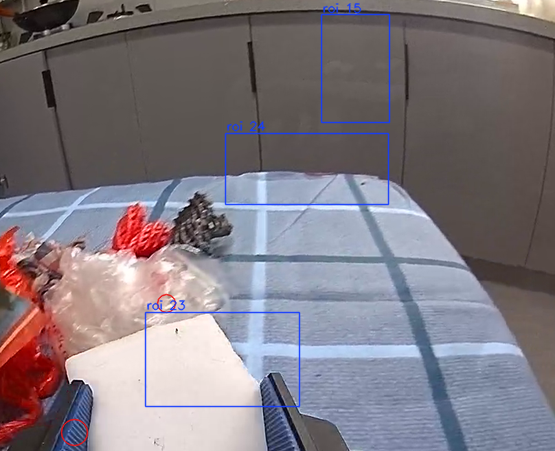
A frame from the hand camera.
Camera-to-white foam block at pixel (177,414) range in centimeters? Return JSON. {"value_cm": 10.4}
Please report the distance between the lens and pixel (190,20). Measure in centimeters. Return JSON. {"value_cm": 115.1}
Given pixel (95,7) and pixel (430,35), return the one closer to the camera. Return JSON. {"value": "pixel (430,35)"}
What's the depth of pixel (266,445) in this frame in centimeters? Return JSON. {"value_cm": 10.4}
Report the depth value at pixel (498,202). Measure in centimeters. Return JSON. {"value_cm": 109.5}
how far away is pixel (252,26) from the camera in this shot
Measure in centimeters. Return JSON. {"value_cm": 111.3}
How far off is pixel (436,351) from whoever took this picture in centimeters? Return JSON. {"value_cm": 23.8}
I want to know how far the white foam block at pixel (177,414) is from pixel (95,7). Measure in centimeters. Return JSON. {"value_cm": 218.5}
